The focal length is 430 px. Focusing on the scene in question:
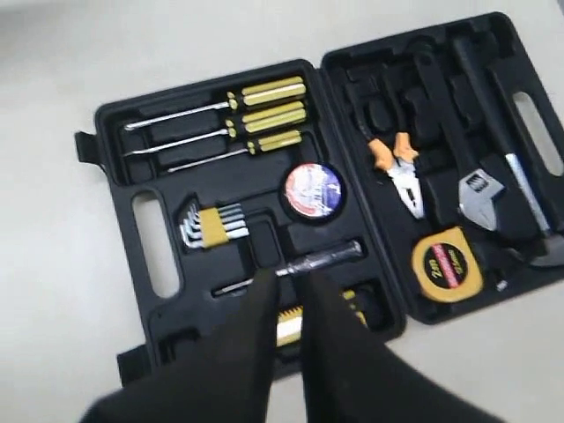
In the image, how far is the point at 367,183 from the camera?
1.332 feet

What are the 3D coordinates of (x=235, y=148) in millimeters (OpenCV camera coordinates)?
(-44, -44, 418)

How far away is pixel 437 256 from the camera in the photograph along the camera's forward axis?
1.280 ft

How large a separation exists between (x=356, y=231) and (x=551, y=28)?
0.344m

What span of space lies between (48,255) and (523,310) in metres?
0.442

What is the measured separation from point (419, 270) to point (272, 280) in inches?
12.15

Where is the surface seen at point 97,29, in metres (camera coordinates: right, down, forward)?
(-0.192, -0.172, 0.457)

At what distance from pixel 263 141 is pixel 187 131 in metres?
0.076

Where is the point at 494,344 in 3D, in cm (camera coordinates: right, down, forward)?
(19.5, 13.7, 40.1)

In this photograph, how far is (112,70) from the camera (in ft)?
1.467

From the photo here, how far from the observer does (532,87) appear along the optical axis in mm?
454

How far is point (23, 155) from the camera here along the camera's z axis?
42.0 cm

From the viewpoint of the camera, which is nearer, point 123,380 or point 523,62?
point 123,380

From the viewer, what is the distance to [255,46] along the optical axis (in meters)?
0.464

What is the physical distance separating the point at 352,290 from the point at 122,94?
0.296 m

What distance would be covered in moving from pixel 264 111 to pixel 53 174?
0.692ft

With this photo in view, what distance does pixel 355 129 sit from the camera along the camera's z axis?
0.423 m

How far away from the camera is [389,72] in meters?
0.458

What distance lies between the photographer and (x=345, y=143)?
16.36 inches
